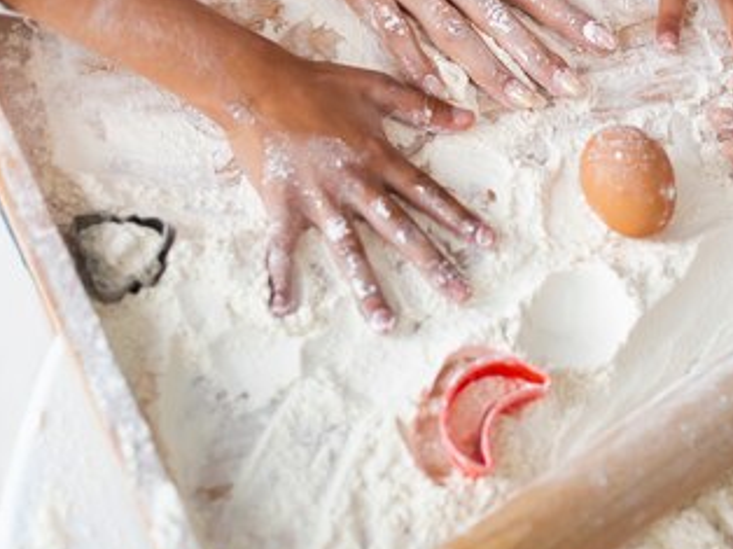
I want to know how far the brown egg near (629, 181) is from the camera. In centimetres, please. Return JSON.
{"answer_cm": 109.3}

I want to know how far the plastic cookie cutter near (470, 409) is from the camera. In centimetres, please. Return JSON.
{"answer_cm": 106.0}

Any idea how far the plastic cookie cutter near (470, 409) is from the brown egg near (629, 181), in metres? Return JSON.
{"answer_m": 0.128}

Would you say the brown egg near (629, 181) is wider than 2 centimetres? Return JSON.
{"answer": true}

